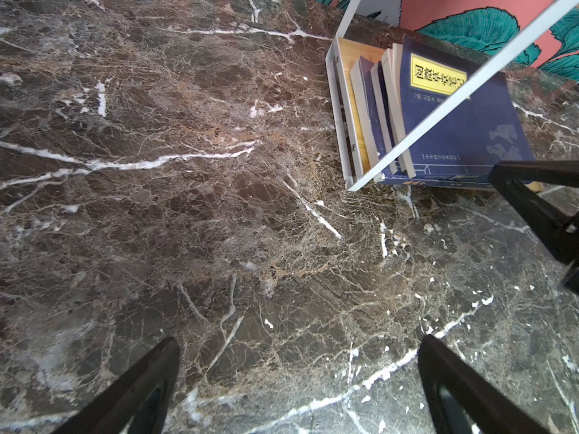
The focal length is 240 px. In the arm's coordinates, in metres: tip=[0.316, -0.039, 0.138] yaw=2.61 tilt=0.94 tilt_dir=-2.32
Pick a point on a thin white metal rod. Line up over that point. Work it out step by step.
Thin white metal rod: at (541, 28)
Going straight down, the gripper lands at: (252, 341)
Offset right in the image ≈ 0.109 m
Offset up in the image ≈ 0.131 m
Image right, in the arm's axes = (cos(yaw), sin(yaw)) = (cos(2.61), sin(2.61)) = (-0.862, 0.507)
Image up, in the arm's axes = (-sin(yaw), cos(yaw)) = (-0.507, -0.862)
Move = offset right × image right + offset up × image up = 0.109 × (-0.862, 0.507) + 0.131 × (-0.507, -0.862) = (-0.160, -0.058) m
New position = tip + move = (0.316, -0.039) + (-0.160, -0.058) = (0.156, -0.097) m
Length of the move = √((-0.160)² + (-0.058)²) = 0.170 m
Lined up to begin with (within 0.02 m)? 0.170 ≥ 0.02, so no
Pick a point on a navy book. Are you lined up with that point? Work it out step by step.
Navy book: at (476, 137)
Going straight down, the gripper lands at: (252, 341)
Offset right in the image ≈ 0.228 m
Offset up in the image ≈ 0.189 m
Image right, in the arm's axes = (cos(yaw), sin(yaw)) = (cos(2.61), sin(2.61)) = (-0.862, 0.507)
Image up, in the arm's axes = (-sin(yaw), cos(yaw)) = (-0.507, -0.862)
Move = offset right × image right + offset up × image up = 0.228 × (-0.862, 0.507) + 0.189 × (-0.507, -0.862) = (-0.292, -0.047) m
New position = tip + move = (0.316, -0.039) + (-0.292, -0.047) = (0.024, -0.086) m
Length of the move = √((-0.292)² + (-0.047)²) = 0.296 m
Lined up (within 0.02 m)? 0.296 ≥ 0.02, so no
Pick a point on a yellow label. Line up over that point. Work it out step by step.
Yellow label: at (432, 77)
Going straight down, the gripper lands at: (252, 341)
Offset right in the image ≈ 0.167 m
Offset up in the image ≈ 0.239 m
Image right, in the arm's axes = (cos(yaw), sin(yaw)) = (cos(2.61), sin(2.61)) = (-0.862, 0.507)
Image up, in the arm's axes = (-sin(yaw), cos(yaw)) = (-0.507, -0.862)
Move = offset right × image right + offset up × image up = 0.167 × (-0.862, 0.507) + 0.239 × (-0.507, -0.862) = (-0.265, -0.121) m
New position = tip + move = (0.316, -0.039) + (-0.265, -0.121) = (0.051, -0.160) m
Length of the move = √((-0.265)² + (-0.121)²) = 0.291 m
Lined up to begin with (within 0.02 m)? 0.291 ≥ 0.02, so no
